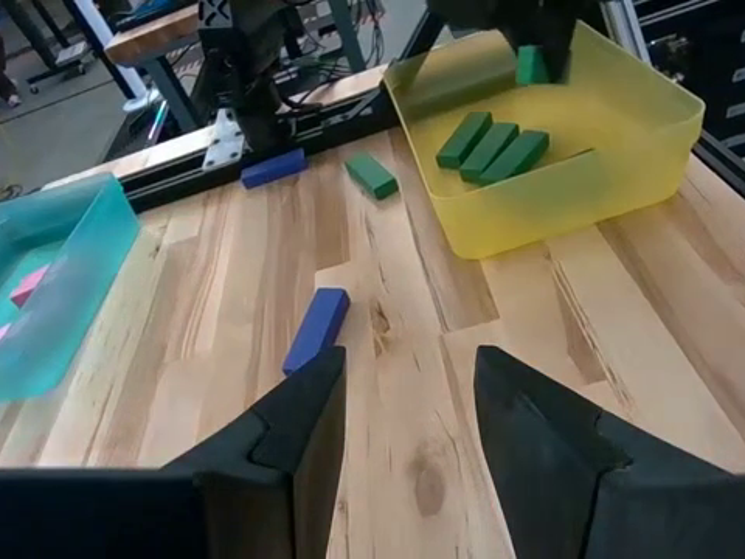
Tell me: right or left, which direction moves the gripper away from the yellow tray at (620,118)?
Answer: Left.
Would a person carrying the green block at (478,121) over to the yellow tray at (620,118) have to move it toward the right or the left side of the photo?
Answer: Right.
